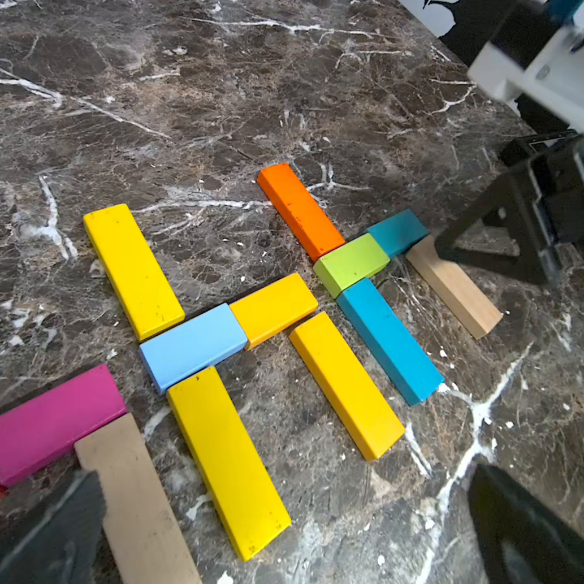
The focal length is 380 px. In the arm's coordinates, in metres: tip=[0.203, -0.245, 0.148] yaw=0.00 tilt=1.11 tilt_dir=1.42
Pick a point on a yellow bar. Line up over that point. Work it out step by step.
Yellow bar: at (225, 460)
Spot straight below the gripper: (204, 521)
Error right in the image ≈ 0.007 m
Error up in the image ≈ 0.025 m
Image right, in the arm's axes = (cos(yaw), sin(yaw)) = (cos(0.00), sin(0.00)) = (1.000, 0.000)
Image up, in the arm's axes = (-sin(yaw), cos(yaw)) = (0.000, 1.000)
Move = error right × image right + error up × image up = 0.007 × (1.000, 0.000) + 0.025 × (0.000, 1.000) = (0.007, 0.025) m
Target = tip + move = (0.203, -0.245) + (0.007, 0.025) = (0.210, -0.220) m
Distance to move = √(0.007² + 0.025²) = 0.026 m
Lined up already (within 0.02 m)? 0.026 ≥ 0.02, so no
